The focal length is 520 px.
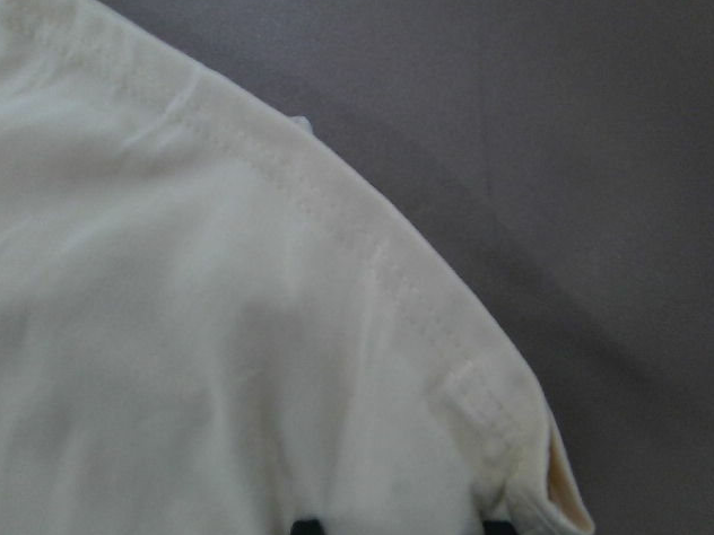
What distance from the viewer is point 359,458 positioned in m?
0.14

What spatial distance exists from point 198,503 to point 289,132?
0.11 meters

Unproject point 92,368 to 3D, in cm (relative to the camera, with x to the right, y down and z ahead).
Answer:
(-7.7, 2.9, 15.2)

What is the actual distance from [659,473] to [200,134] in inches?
6.40

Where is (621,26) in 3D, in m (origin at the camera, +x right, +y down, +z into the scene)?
(0.078, -0.071, 0.153)

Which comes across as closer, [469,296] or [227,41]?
[469,296]

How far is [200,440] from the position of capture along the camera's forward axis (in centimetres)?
14.7

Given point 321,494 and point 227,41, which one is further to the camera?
point 227,41

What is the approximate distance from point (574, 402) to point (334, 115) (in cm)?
10.9

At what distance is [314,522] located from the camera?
0.461 ft

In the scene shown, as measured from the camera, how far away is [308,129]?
159 millimetres

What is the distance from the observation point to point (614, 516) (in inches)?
5.58

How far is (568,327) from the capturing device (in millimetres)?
147

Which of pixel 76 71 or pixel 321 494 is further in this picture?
pixel 76 71

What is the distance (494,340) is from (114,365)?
10.8 cm

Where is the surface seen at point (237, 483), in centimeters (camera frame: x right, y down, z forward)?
(-3.3, 5.9, 14.3)

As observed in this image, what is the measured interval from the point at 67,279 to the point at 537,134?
0.15 m

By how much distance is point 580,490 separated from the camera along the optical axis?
14.3cm

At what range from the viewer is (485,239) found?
152 mm

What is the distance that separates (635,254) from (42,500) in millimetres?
185

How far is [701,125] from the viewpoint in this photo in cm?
14.9
